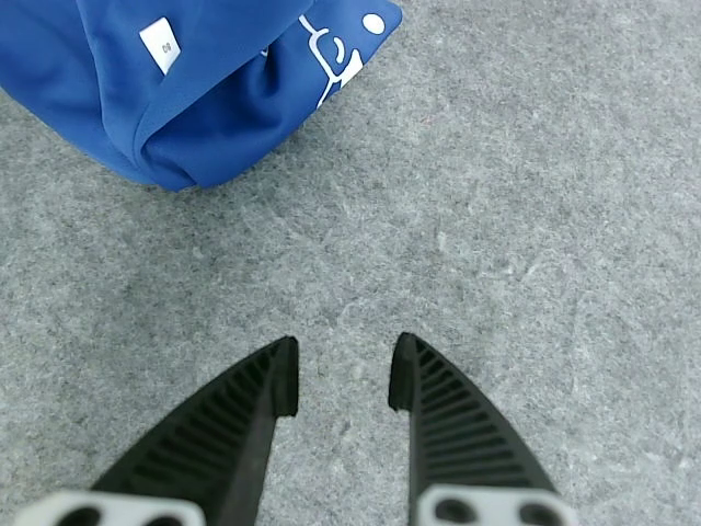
**Question:** the depth at the little white tag at column 160, row 42 in inches? No need to be exact.
**Answer:** 8 in.

